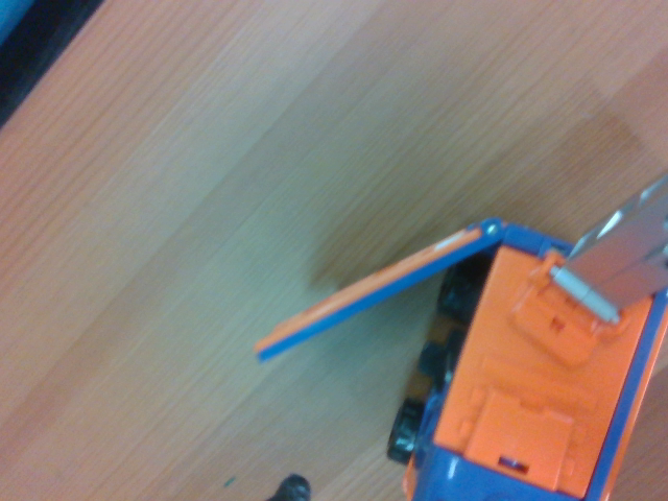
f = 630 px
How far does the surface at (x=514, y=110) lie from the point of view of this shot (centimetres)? 18.2cm
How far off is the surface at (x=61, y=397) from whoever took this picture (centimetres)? 20.8cm
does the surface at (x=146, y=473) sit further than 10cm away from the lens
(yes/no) yes
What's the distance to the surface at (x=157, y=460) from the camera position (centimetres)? 20.7cm
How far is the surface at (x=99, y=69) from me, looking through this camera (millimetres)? 192mm
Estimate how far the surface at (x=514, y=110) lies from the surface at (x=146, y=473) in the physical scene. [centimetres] 16.2cm
